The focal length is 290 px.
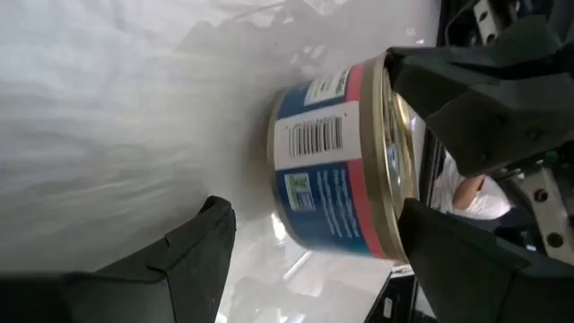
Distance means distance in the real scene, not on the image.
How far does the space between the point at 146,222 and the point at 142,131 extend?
0.03m

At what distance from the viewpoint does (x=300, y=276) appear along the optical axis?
0.656 feet

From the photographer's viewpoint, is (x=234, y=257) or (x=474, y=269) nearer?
(x=474, y=269)

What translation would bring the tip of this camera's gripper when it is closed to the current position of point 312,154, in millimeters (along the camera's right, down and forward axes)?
(-1, -23, 5)

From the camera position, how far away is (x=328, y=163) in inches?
4.32

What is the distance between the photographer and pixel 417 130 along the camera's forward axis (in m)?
0.42

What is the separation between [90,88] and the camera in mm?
77

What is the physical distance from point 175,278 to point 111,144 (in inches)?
1.86

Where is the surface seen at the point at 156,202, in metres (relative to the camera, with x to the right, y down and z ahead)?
(-0.046, 0.013, 0.100)

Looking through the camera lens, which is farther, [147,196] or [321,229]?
[321,229]

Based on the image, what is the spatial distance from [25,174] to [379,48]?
252 mm

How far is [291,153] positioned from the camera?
4.72 inches

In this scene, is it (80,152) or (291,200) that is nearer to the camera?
(80,152)

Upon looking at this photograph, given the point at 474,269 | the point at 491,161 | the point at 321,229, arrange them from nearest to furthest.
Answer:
1. the point at 474,269
2. the point at 321,229
3. the point at 491,161

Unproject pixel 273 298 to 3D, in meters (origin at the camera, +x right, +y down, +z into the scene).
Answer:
(-0.010, 0.082, 0.177)

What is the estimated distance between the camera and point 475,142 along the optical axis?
15.0cm

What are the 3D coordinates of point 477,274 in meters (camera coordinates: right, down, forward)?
(0.044, 0.026, 0.067)

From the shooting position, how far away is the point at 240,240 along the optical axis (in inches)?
5.59

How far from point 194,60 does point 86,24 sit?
34 mm

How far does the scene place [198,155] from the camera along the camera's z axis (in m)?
0.11

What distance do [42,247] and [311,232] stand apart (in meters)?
0.09

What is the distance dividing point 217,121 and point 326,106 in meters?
0.04

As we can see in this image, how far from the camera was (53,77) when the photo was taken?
0.231 ft

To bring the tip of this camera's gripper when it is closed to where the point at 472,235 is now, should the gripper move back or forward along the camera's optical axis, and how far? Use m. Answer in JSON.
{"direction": "back", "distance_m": 0.035}

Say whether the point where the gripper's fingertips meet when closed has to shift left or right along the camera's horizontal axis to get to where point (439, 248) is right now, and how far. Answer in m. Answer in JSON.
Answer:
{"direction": "right", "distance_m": 0.032}

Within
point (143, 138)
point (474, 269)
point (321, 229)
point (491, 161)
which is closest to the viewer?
point (474, 269)

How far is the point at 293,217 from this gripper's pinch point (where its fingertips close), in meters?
0.02
